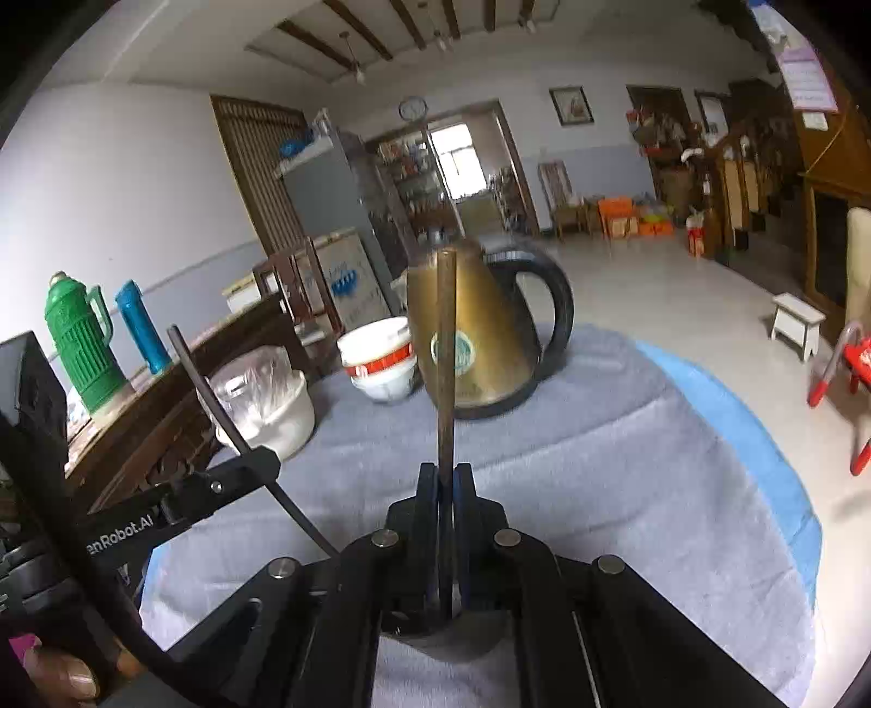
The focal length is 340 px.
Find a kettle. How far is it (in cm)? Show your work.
Location: (500, 362)
Endpoints: (506, 247), (517, 404)
Span in the image = sqrt((517 - 506)^2 + (404 - 247)^2) = 157 px
True span ≈ 19.0 cm
Depth = focal length * true span / span in the image = 340 * 19.0 / 157 = 41.1 cm
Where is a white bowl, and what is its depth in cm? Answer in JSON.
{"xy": [391, 384], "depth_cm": 48.0}
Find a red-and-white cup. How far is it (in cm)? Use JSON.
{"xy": [379, 360], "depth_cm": 45.9}
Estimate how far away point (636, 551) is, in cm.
20.9
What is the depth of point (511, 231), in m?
4.302
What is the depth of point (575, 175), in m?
3.459
